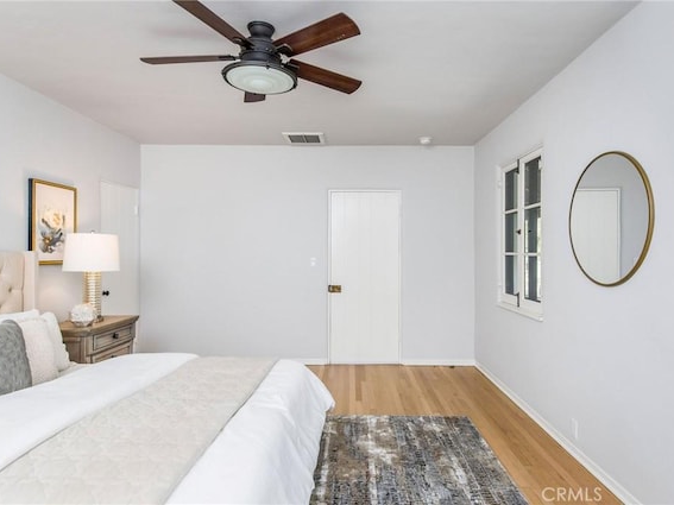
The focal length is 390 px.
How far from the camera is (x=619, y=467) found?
2076 mm

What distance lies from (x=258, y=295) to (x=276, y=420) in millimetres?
2967

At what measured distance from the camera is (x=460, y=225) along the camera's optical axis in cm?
458

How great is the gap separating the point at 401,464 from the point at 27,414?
194 cm

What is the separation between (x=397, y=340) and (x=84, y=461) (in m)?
3.66

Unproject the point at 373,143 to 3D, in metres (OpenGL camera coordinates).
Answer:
(0.42, 1.24, -4.46)

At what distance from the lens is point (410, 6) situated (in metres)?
1.95

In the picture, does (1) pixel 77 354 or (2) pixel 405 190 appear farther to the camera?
(2) pixel 405 190

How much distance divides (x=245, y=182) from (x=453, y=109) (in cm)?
246

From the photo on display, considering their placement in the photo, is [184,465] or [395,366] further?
[395,366]

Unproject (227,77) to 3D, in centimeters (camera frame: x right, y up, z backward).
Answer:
(-58, 94, -212)

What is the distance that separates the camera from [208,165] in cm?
464

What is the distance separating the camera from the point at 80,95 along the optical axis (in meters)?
3.18

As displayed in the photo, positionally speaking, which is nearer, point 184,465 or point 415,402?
point 184,465

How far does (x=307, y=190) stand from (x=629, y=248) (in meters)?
3.30

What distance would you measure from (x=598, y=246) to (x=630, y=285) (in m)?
0.32

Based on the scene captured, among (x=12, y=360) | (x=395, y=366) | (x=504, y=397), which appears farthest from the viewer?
(x=395, y=366)

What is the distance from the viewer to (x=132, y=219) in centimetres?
450

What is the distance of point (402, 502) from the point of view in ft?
6.70

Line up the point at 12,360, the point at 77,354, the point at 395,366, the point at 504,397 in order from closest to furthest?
the point at 12,360, the point at 77,354, the point at 504,397, the point at 395,366

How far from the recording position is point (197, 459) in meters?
1.38

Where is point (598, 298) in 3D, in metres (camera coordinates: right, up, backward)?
(1.55, -0.28, -2.28)

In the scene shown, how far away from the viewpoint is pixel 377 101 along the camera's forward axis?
321 cm
